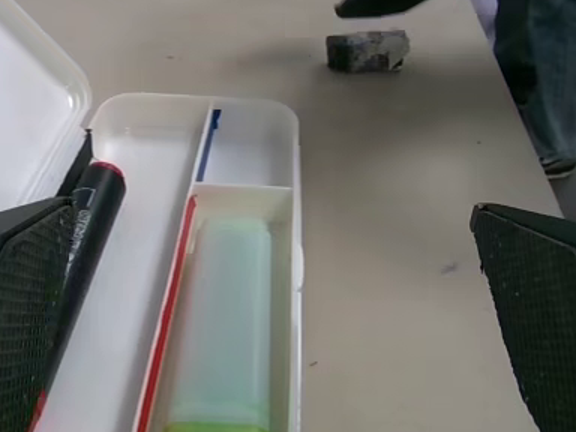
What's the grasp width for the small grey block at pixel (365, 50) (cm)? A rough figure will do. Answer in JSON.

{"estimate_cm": 2}

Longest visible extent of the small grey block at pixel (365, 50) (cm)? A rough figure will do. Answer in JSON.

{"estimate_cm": 4}

